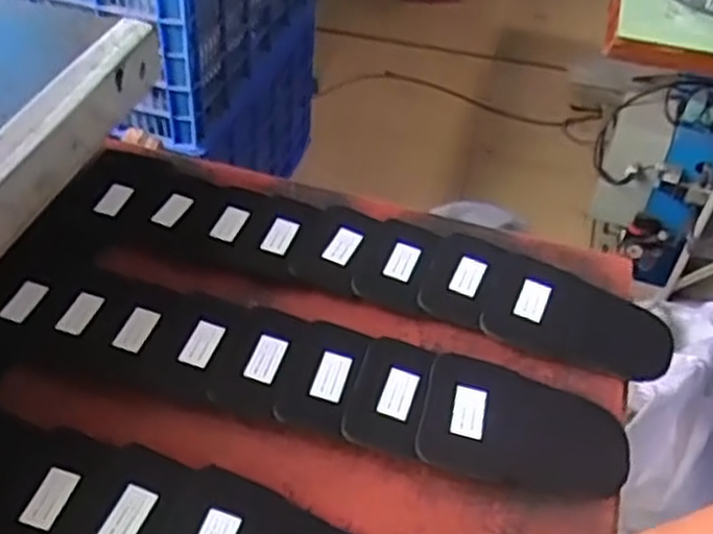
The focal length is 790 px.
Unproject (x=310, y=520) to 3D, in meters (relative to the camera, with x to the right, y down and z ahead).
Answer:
(-0.029, 0.158, 0.493)

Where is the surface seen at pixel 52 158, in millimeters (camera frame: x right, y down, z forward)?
(-223, -80, 572)

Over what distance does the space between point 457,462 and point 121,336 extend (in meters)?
0.258

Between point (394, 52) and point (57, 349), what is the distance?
201.7 centimetres

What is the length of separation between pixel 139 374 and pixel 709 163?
1.323 meters

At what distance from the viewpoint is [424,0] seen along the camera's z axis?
2526mm

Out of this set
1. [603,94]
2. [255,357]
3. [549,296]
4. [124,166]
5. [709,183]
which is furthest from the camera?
[603,94]

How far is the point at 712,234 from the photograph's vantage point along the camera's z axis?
155.7cm

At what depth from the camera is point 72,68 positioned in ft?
2.029

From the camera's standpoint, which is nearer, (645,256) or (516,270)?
(516,270)

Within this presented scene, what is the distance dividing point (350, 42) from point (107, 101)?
1.916m

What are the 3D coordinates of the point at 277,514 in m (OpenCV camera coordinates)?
(-0.049, 0.154, 0.491)

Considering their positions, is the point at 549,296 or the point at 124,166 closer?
the point at 549,296

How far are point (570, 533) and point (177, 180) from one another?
16.93 inches

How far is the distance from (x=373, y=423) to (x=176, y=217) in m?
0.263

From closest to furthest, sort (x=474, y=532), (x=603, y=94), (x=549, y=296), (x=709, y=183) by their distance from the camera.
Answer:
(x=474, y=532)
(x=549, y=296)
(x=709, y=183)
(x=603, y=94)

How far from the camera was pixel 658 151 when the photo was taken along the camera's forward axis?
1.560 meters

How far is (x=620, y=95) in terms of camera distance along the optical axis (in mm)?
2191

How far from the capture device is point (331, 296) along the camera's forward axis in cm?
62.6

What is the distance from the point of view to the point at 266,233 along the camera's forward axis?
66.9 cm

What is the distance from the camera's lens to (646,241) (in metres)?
1.657

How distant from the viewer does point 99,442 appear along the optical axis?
0.514 meters

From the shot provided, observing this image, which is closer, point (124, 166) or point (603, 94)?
point (124, 166)
